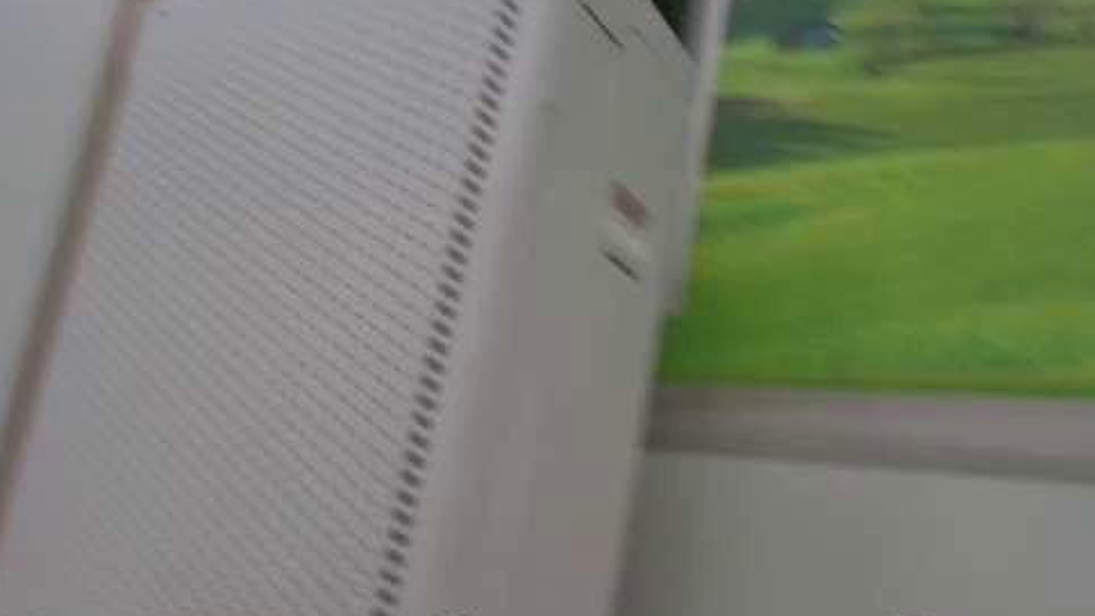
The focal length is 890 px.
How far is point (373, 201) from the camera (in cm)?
70.8
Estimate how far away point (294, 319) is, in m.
0.722
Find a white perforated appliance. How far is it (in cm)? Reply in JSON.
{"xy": [339, 408], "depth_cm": 67.3}
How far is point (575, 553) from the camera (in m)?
0.780
